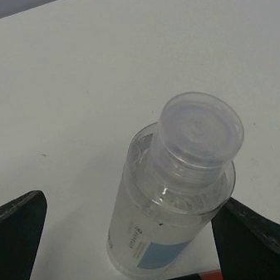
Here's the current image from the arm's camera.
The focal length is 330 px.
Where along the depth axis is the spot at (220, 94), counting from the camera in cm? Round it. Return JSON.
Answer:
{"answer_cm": 27}
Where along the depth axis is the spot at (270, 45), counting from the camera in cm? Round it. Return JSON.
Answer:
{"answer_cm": 32}
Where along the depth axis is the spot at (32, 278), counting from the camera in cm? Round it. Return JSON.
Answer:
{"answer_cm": 16}
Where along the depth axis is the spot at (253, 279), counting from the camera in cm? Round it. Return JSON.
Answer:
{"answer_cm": 9}
